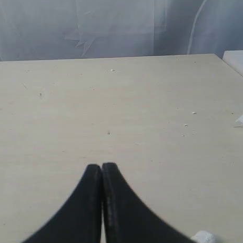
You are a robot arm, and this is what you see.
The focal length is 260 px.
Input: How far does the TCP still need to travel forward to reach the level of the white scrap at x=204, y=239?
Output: 10.0 centimetres in the pointing direction.
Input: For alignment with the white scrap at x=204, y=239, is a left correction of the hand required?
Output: No
